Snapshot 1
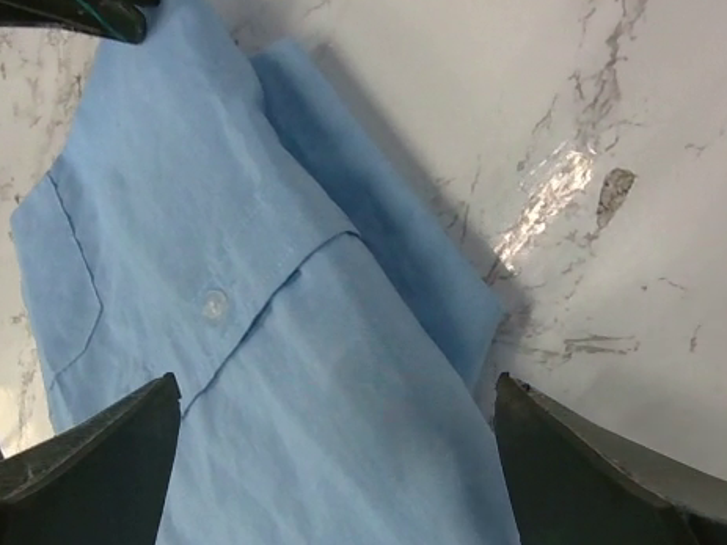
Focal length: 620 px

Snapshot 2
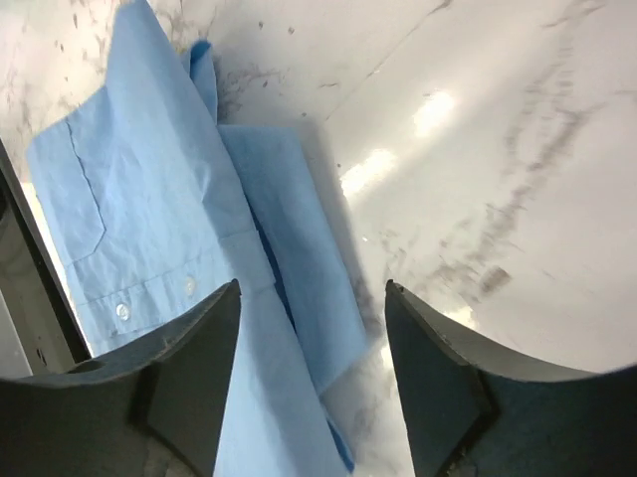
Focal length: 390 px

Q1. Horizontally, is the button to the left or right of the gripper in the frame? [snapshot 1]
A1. left

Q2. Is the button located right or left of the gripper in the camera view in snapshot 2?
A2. left

